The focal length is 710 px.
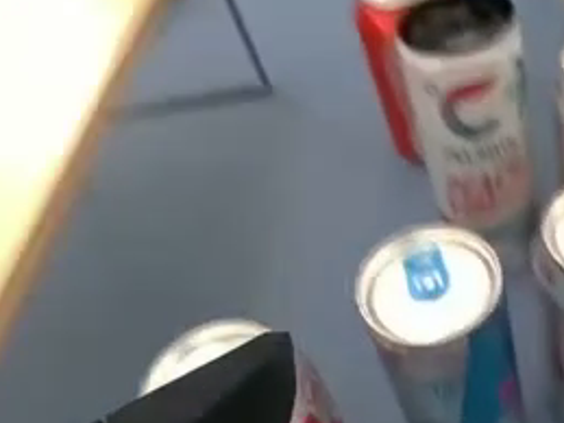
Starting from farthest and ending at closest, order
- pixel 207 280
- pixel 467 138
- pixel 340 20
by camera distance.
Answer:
pixel 340 20, pixel 207 280, pixel 467 138

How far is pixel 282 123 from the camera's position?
0.568 metres

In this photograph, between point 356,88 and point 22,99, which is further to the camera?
point 356,88

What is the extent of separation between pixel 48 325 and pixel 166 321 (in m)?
0.078

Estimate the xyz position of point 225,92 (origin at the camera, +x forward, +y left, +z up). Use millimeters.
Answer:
(618, 43, 98)

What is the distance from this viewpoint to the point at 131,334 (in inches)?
17.73

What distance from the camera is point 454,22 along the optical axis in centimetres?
33.5

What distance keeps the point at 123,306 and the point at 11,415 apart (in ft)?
0.275

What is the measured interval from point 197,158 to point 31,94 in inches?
7.57

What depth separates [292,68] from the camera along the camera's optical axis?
61.7cm

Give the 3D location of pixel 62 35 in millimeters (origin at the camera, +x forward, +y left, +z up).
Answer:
(424, 115, 95)

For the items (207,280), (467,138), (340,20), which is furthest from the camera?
(340,20)

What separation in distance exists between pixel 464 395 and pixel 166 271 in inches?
10.29

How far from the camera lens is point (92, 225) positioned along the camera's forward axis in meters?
0.536

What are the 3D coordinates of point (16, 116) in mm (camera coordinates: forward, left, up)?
(369, 120, 44)

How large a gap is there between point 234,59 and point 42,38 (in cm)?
24.5

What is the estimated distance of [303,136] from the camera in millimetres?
549

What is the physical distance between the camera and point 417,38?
34.0cm

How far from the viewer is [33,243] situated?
30.0 centimetres

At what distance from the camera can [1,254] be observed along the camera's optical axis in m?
0.292

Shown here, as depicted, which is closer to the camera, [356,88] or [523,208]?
[523,208]

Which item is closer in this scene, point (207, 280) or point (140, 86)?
point (207, 280)

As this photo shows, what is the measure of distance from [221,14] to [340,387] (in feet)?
1.478
